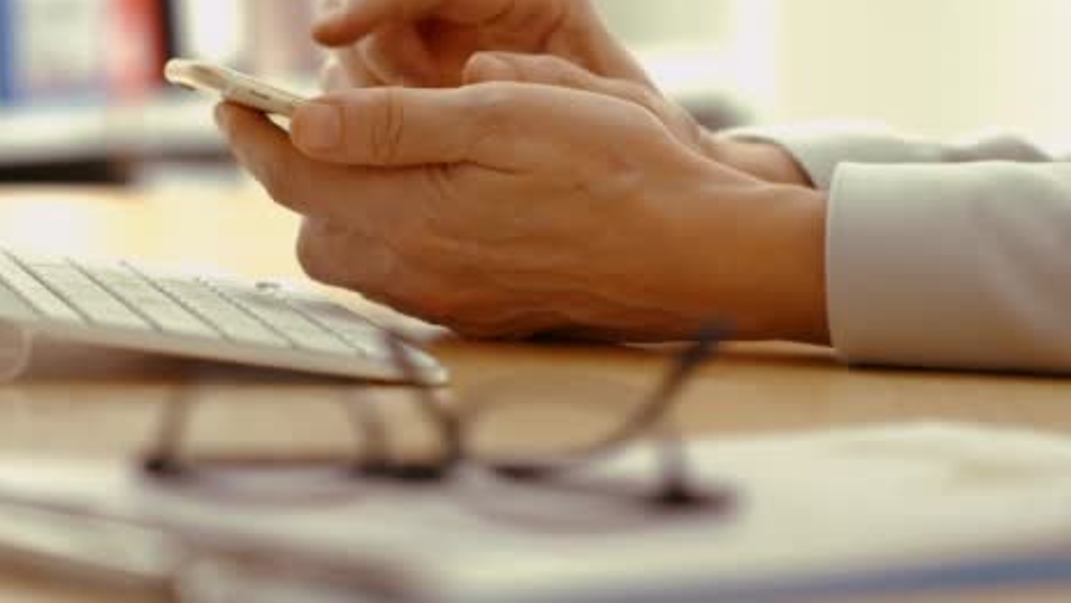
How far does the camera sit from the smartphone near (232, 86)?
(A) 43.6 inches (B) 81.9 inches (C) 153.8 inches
(A) 43.6 inches
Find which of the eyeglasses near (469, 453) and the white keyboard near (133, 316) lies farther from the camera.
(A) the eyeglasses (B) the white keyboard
(B) the white keyboard
